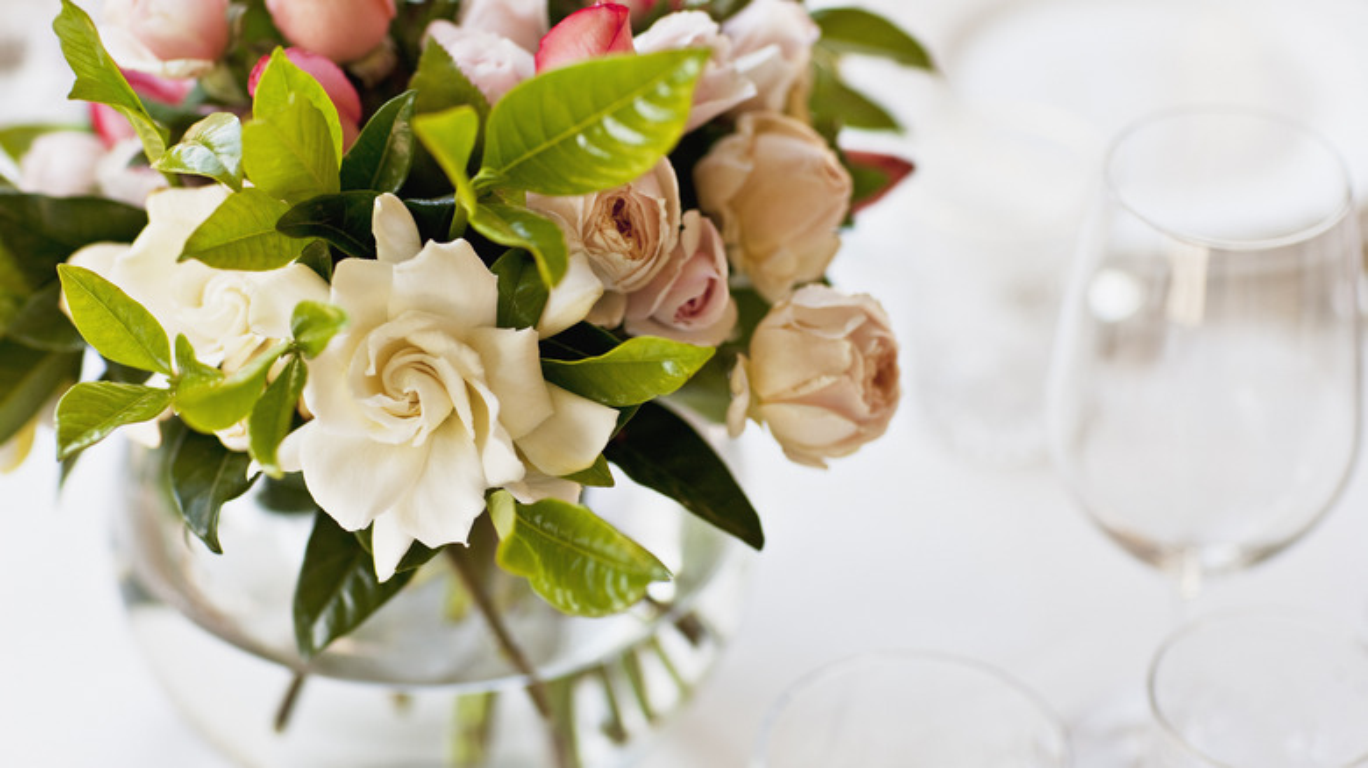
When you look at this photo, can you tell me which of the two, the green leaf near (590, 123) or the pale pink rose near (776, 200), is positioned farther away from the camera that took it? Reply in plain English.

Ranking the green leaf near (590, 123) and the pale pink rose near (776, 200) by depth, the farther comes out as the pale pink rose.

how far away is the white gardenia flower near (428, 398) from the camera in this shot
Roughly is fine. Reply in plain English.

Relative to the camera, the white gardenia flower near (428, 398) sits at a depth of 47 centimetres.

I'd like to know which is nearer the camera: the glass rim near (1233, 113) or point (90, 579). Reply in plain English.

In the comparison between the glass rim near (1233, 113) and point (90, 579), the closer to the camera is the glass rim near (1233, 113).

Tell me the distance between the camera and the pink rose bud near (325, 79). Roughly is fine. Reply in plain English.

The depth of the pink rose bud near (325, 79) is 53 centimetres.

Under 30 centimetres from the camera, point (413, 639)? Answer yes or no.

No

